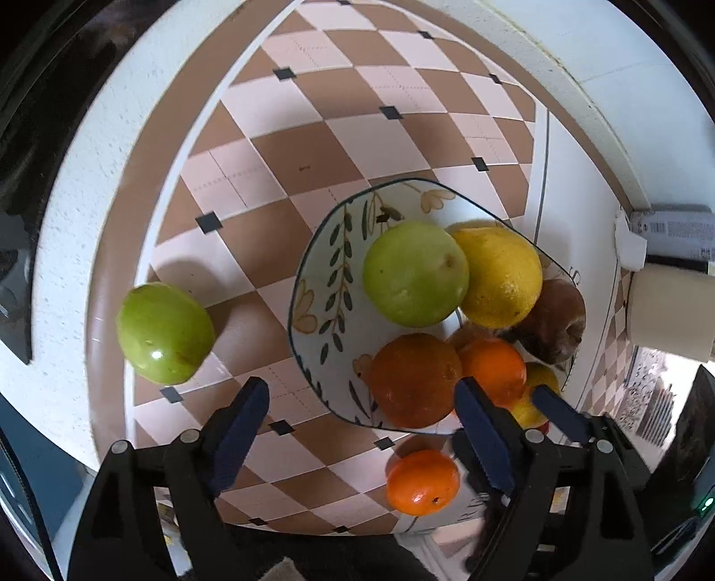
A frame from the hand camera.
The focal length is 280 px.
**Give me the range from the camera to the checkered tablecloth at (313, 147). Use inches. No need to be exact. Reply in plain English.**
The checkered tablecloth at (313, 147) sits 6 in from the camera.

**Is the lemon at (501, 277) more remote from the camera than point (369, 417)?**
no

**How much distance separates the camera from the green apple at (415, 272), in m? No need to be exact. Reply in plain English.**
The green apple at (415, 272) sits 0.12 m from the camera.

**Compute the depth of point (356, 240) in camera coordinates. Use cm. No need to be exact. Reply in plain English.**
Point (356, 240) is at a depth of 16 cm.

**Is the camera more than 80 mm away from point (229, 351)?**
yes

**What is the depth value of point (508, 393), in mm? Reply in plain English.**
The distance between the lens and point (508, 393) is 152 mm.

